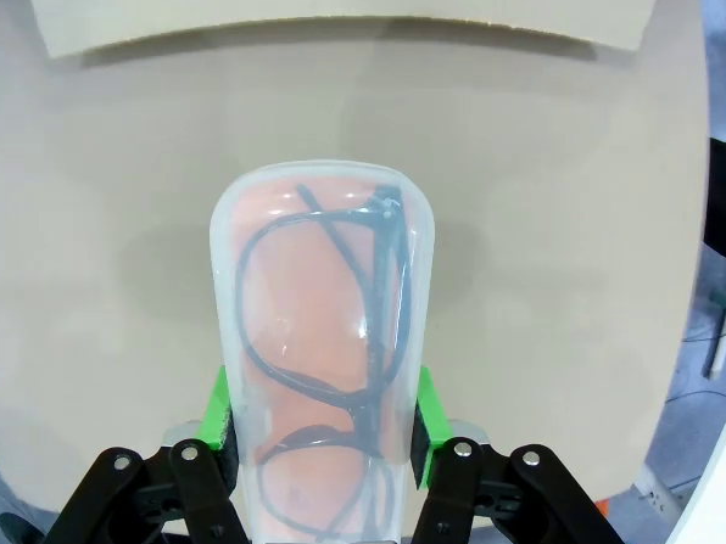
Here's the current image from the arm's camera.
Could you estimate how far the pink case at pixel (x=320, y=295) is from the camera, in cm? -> Close to 12.1cm.
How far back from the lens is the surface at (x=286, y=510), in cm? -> The surface at (x=286, y=510) sits about 13.2cm away.
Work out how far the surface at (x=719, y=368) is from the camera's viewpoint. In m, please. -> The camera is 1.332m from the surface at (x=719, y=368).
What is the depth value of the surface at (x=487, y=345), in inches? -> Looks like 10.7in.
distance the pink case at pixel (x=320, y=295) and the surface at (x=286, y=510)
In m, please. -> Roughly 0.077m.
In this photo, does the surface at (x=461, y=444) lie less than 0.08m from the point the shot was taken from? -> nope
